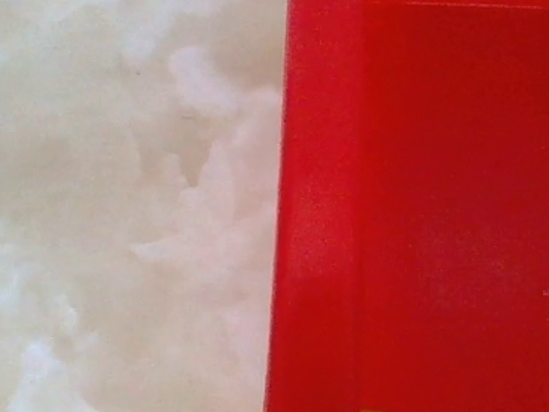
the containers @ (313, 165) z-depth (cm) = 7.6
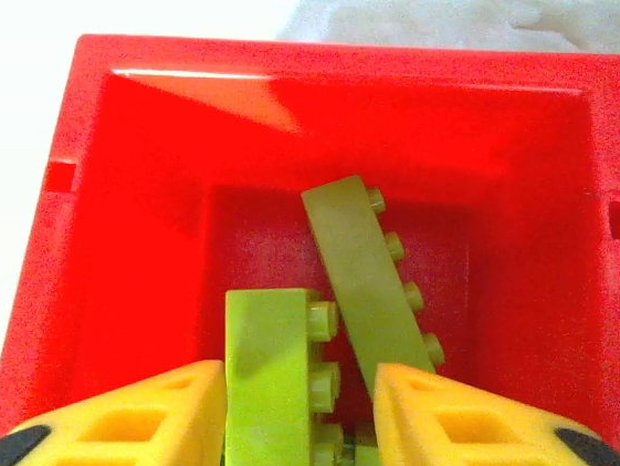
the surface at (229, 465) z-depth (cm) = 9.6
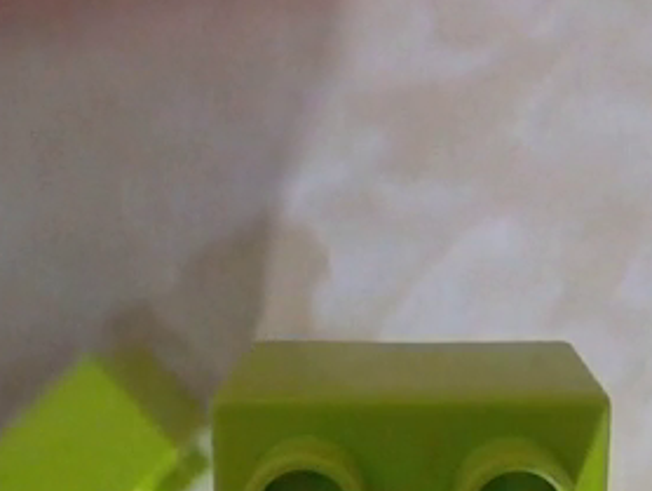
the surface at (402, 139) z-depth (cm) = 16.2
